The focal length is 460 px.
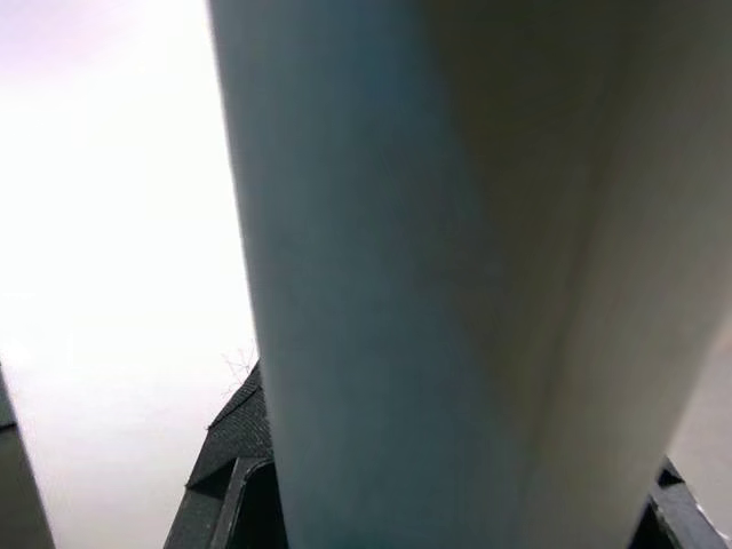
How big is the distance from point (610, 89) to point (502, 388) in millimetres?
84

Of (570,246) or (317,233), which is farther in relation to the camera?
(570,246)

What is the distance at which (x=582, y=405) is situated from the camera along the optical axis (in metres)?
0.07

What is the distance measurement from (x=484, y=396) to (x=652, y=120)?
0.09 m

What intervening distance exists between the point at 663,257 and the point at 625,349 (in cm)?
1.6

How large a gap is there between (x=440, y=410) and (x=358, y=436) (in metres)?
0.01

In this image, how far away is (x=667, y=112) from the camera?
10.9 centimetres

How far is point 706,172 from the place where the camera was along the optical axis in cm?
7.1

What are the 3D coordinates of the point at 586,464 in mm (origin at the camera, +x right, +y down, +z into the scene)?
(36, 31, 74)

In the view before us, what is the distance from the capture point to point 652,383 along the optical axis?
76mm

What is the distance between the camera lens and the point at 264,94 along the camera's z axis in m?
0.07

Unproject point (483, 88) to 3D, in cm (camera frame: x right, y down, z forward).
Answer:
(2.8, -4.3, 10.9)

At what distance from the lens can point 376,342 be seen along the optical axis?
0.07 metres

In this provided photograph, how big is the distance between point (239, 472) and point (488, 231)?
77mm

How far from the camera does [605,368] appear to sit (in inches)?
2.79

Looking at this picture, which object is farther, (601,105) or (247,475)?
(601,105)

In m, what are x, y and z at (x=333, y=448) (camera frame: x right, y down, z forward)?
(-0.005, 0.027, 0.071)

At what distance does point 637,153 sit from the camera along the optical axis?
11.0 centimetres

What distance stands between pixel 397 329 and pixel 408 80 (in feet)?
0.23

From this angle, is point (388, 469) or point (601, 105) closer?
point (388, 469)

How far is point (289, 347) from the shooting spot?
0.07m
